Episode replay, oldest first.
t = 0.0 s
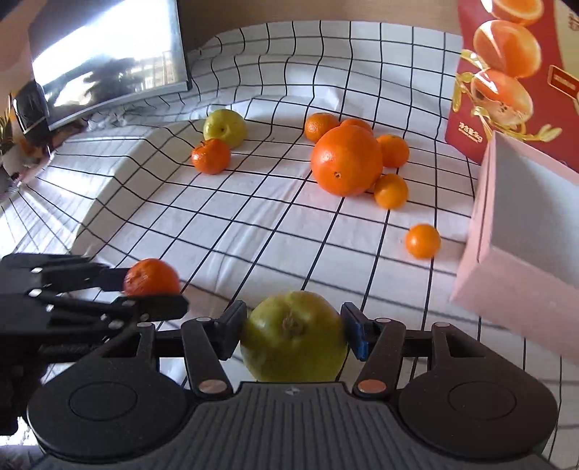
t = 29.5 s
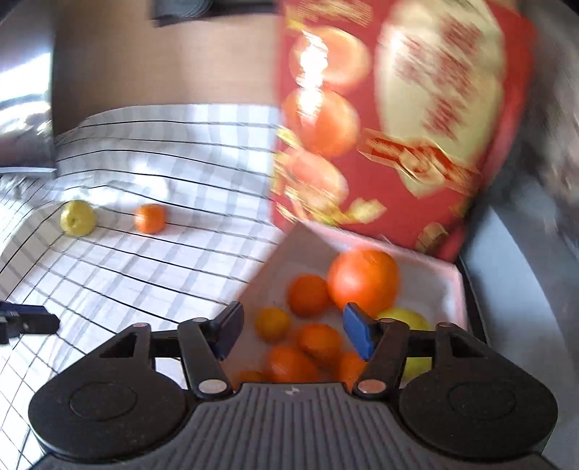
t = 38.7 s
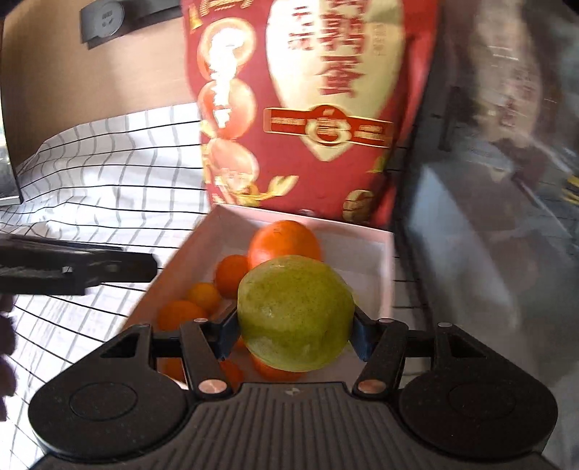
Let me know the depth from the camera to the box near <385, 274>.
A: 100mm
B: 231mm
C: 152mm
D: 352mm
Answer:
B
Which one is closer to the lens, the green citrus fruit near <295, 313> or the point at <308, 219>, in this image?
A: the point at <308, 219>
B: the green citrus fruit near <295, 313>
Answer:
B
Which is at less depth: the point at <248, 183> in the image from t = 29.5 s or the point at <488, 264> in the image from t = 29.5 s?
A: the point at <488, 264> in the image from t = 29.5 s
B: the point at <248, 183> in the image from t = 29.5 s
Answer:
A
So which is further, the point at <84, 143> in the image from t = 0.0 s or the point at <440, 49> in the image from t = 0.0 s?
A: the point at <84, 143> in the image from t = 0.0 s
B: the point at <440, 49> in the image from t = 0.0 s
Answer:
A
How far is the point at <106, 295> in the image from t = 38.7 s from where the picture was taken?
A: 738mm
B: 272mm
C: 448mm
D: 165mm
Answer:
B
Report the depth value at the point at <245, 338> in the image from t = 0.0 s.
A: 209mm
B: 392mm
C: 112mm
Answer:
C
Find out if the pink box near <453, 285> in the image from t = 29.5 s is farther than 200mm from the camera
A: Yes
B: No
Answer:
A
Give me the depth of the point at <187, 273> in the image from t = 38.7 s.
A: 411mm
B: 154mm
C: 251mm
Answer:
C
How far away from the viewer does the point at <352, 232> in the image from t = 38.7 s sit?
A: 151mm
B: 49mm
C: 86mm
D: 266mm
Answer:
D
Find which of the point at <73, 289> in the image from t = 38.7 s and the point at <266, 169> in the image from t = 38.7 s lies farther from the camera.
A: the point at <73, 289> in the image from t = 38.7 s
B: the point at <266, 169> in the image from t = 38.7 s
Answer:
B
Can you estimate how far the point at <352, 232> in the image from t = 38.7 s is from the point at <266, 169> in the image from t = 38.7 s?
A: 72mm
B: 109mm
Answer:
B
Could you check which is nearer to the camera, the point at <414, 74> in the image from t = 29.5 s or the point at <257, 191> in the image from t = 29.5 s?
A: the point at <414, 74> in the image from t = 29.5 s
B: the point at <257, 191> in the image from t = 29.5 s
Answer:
A
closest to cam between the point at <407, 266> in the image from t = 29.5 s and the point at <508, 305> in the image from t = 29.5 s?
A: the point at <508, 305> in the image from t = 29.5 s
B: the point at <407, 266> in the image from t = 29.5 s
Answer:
A
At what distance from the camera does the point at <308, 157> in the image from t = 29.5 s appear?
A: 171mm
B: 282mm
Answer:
B
